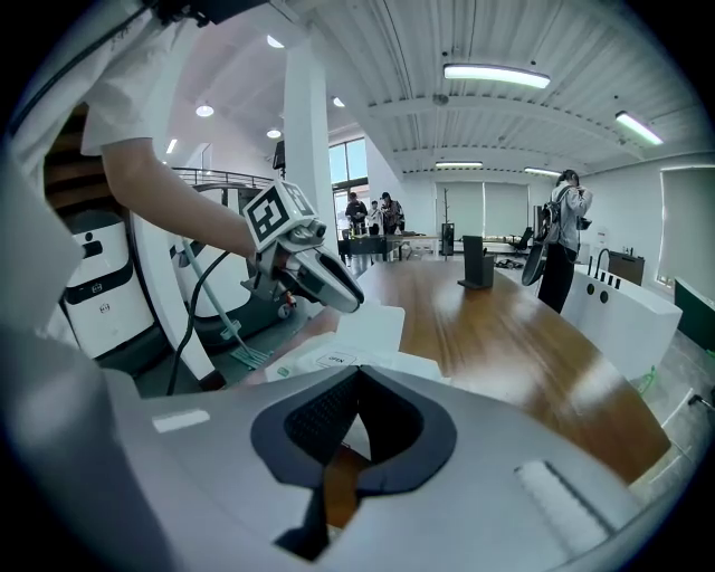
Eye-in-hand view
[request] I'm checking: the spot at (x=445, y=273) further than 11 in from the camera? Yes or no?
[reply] Yes.
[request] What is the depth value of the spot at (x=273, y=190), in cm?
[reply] About 17.7 cm from the camera.
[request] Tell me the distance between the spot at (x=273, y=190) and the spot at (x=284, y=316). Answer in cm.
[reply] About 125.1 cm, straight-line.
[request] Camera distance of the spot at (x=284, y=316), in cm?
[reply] The spot at (x=284, y=316) sits about 126.4 cm away.
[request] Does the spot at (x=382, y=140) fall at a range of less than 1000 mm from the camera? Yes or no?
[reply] No.
